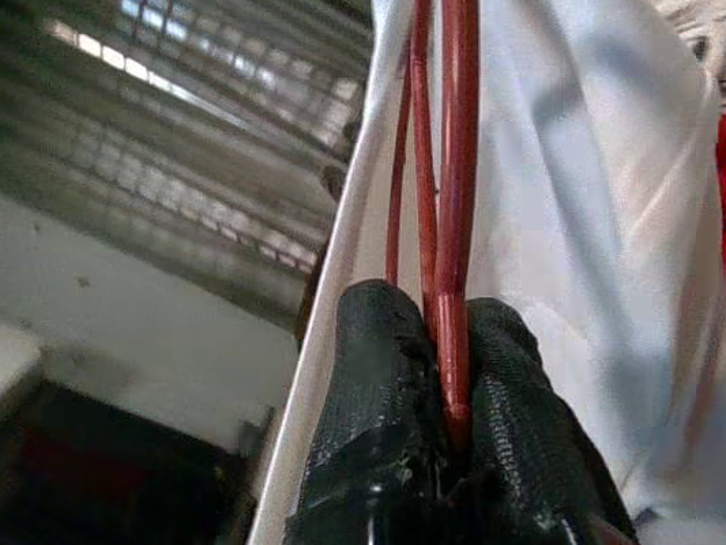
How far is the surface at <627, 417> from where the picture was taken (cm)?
17.9 cm
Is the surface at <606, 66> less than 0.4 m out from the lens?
Yes
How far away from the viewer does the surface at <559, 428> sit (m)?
0.062 m
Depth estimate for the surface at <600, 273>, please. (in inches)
7.1 in
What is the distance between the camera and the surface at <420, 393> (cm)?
6.6 cm
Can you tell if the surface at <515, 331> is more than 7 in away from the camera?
No
